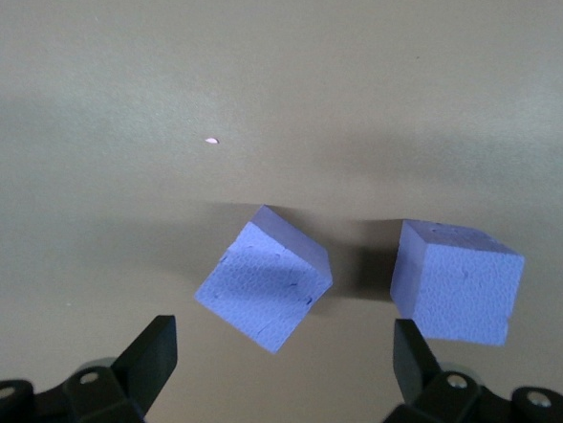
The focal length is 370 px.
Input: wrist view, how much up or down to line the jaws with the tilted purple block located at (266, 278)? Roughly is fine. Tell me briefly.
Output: Moving 1 centimeter up aligns it.
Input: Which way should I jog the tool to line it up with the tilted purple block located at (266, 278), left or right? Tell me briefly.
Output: Left, that's it.
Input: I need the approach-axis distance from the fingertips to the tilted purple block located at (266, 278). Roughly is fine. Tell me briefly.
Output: 5 centimeters or so.
